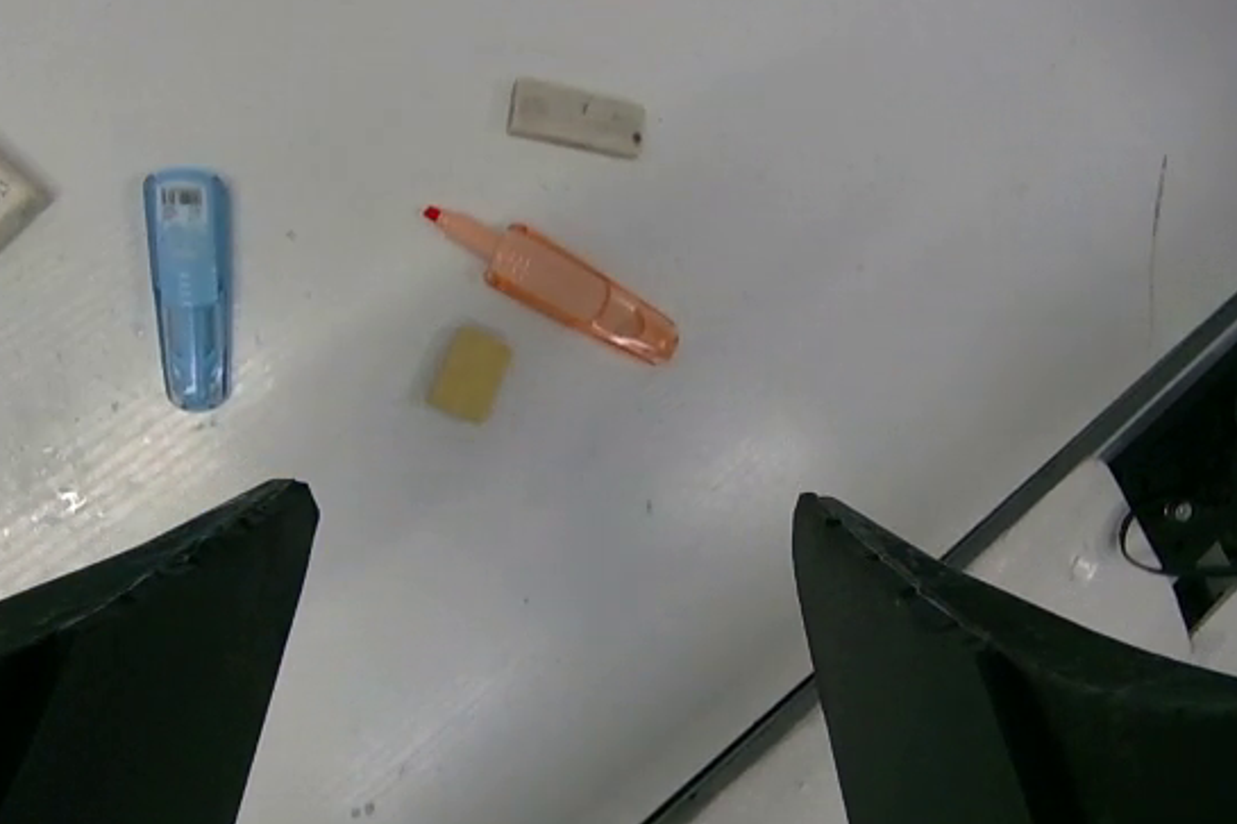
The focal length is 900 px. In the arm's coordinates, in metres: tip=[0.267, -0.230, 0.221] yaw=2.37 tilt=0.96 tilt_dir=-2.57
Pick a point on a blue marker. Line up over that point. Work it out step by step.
Blue marker: pixel (187, 200)
Where the gripper would land: (408, 469)
Gap right in the picture ≈ -0.080 m
Gap up in the picture ≈ 0.095 m
Picture right, in the arm's axes = (cos(yaw), sin(yaw)) = (cos(2.37), sin(2.37)) = (-0.717, 0.697)
Picture up, in the arm's axes = (-sin(yaw), cos(yaw)) = (-0.697, -0.717)
Move = gap right × picture right + gap up × picture up = -0.080 × (-0.717, 0.697) + 0.095 × (-0.697, -0.717) = (-0.009, -0.124) m
Target = tip + move = (0.267, -0.230) + (-0.009, -0.124) = (0.258, -0.354) m
Length of the move = √((-0.009)² + (-0.124)²) = 0.124 m
Already lined up (within 0.02 m)? 0.124 ≥ 0.02, so no
